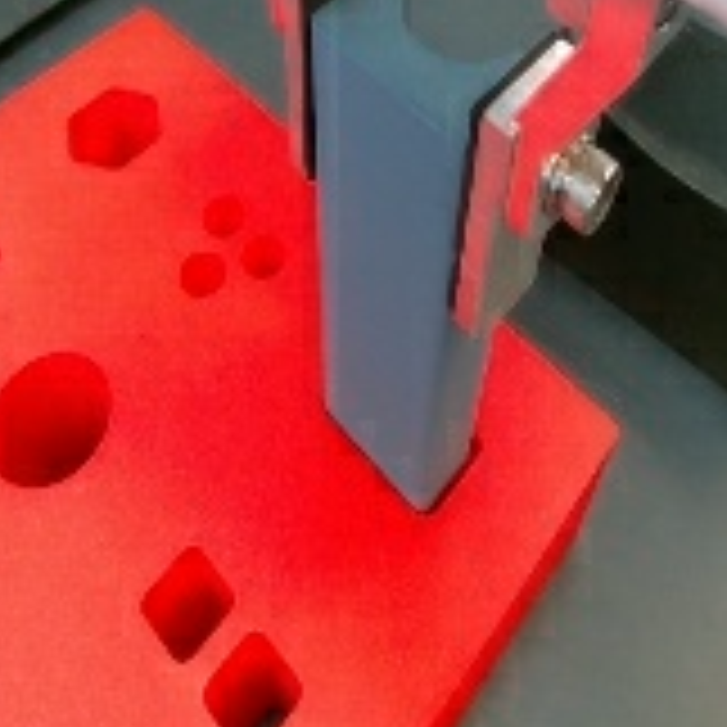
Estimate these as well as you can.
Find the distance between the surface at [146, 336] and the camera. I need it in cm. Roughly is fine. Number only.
22

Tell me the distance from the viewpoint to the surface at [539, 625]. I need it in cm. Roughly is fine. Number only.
23

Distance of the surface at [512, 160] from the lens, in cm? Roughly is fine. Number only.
11

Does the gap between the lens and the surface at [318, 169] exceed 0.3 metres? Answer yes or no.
No.

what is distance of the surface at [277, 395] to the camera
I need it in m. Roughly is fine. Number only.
0.21

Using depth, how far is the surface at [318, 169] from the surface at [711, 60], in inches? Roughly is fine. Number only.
10

